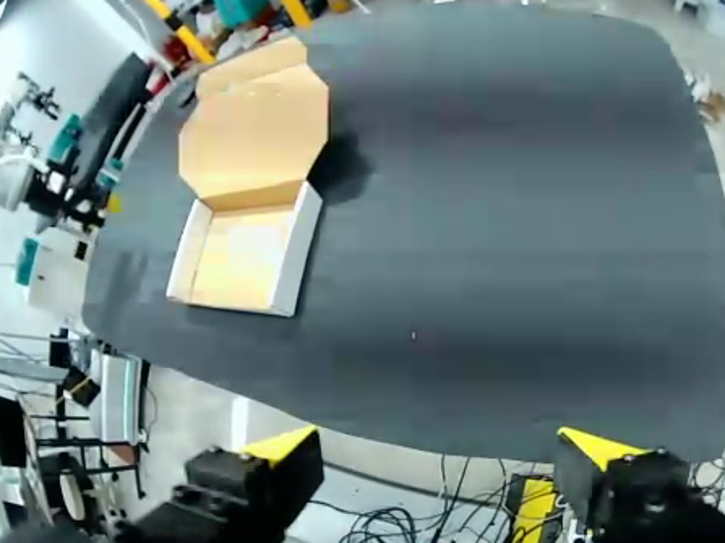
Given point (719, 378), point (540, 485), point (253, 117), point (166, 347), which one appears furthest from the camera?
point (540, 485)

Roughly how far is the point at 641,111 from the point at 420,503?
1.054 metres

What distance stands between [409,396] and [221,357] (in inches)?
9.59

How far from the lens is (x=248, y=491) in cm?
6.6

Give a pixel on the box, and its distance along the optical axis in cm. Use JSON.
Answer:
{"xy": [252, 172], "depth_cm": 39.1}

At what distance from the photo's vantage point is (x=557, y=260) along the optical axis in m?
0.280

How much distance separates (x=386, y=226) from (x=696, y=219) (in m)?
0.349

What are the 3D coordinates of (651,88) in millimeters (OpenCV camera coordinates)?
(375, -277, 293)

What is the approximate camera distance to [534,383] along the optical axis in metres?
0.255

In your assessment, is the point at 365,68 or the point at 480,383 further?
the point at 365,68

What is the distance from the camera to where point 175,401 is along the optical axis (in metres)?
1.401

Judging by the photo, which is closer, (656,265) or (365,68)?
(656,265)

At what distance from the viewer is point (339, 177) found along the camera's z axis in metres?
0.405

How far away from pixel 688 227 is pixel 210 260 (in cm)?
59.3

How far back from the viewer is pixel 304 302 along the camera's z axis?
1.205 ft

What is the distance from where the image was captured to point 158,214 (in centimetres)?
56.1

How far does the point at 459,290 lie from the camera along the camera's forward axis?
1.007 ft

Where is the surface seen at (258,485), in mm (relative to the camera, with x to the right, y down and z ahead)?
(-29, 52, 71)
